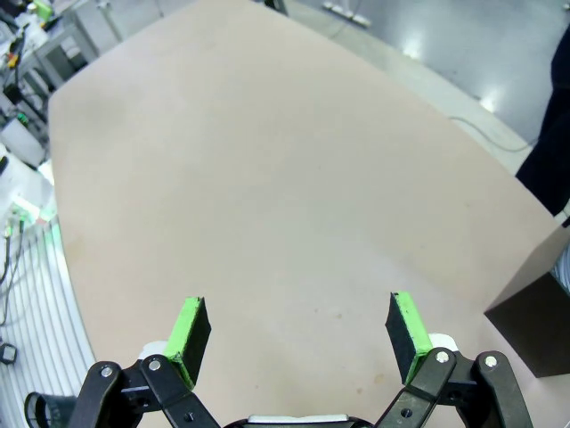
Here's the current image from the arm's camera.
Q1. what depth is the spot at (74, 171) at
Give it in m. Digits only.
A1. 0.526

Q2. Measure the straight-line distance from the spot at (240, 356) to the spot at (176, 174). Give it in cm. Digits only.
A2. 27.9

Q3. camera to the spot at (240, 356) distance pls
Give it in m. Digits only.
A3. 0.333

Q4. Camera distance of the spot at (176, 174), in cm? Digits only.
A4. 46.7

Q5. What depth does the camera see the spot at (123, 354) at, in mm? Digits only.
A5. 354

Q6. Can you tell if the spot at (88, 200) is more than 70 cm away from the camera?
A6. no

